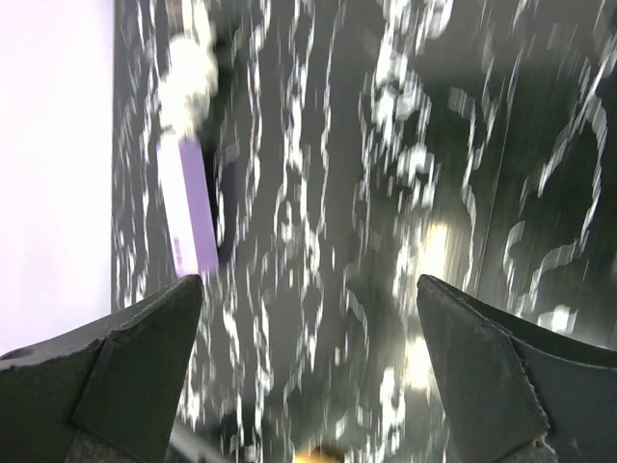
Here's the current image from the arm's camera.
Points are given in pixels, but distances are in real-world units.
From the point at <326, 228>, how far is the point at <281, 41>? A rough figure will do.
20 cm
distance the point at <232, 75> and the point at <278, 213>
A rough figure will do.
17 cm
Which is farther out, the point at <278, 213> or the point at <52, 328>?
the point at <52, 328>
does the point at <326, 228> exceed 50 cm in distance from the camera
no
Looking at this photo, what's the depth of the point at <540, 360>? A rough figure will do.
7 cm
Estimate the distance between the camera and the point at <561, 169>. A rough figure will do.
24 cm
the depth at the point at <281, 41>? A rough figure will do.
38 cm
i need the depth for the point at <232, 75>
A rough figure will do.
43 cm
